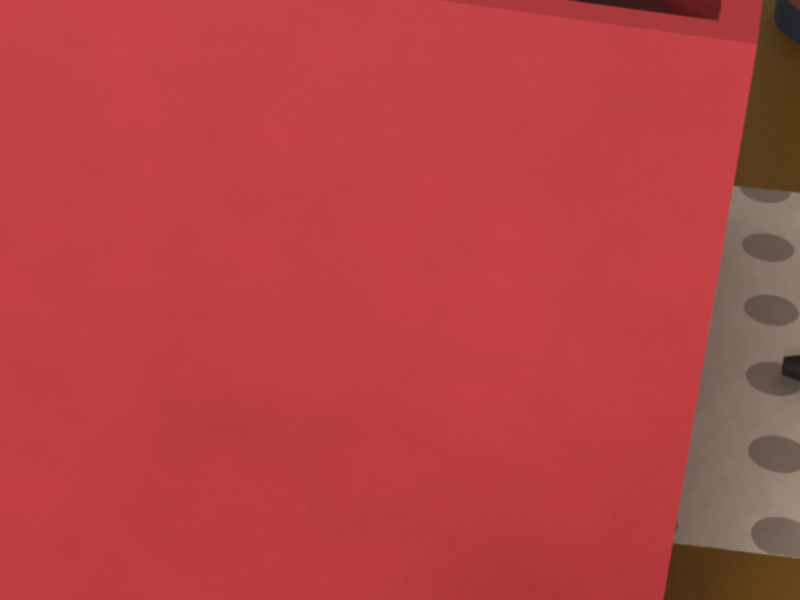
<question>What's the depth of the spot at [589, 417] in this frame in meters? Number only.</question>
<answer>0.484</answer>
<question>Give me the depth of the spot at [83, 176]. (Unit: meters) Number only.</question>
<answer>0.474</answer>
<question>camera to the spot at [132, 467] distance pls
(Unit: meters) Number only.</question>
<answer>0.517</answer>
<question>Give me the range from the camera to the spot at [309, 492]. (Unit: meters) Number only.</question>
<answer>0.511</answer>
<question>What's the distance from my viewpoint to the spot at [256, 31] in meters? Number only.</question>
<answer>0.446</answer>
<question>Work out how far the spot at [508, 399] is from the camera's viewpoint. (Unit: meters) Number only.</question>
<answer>0.485</answer>
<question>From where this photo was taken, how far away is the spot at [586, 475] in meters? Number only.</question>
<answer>0.493</answer>
